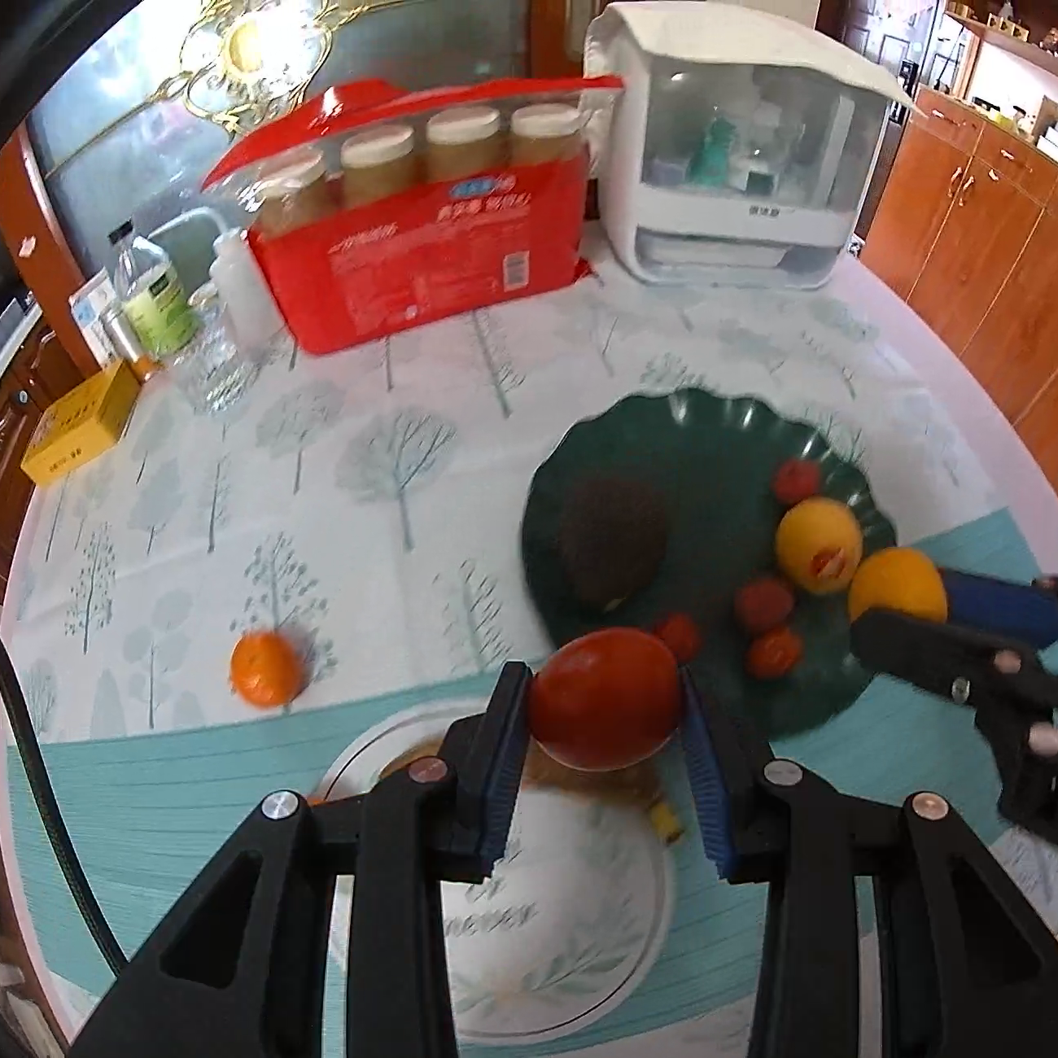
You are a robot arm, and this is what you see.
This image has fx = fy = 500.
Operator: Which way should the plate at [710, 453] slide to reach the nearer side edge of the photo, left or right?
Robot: right
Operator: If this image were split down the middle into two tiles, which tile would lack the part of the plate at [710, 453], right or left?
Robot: left
